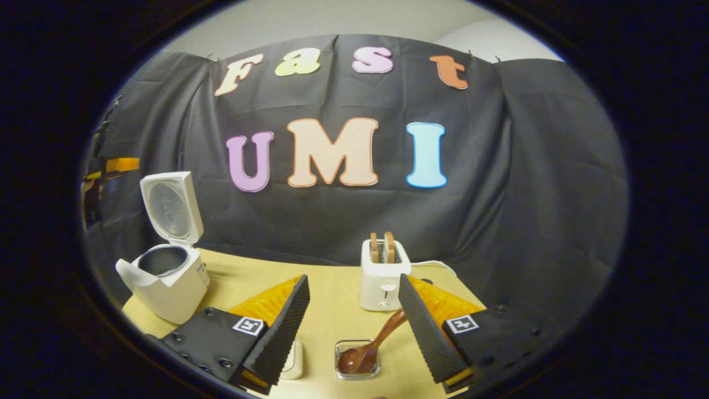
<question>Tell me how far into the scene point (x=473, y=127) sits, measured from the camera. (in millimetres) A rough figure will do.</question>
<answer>625 millimeters</answer>
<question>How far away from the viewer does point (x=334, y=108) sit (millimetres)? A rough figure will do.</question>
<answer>644 millimeters</answer>
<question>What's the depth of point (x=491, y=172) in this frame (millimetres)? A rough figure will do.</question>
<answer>629 millimeters</answer>
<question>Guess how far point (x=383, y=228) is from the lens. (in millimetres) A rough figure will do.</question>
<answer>733 millimeters</answer>
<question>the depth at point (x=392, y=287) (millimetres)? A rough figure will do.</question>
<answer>358 millimeters</answer>
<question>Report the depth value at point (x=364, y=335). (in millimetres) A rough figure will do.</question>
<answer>304 millimeters</answer>
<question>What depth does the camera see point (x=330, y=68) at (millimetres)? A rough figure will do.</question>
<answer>609 millimeters</answer>
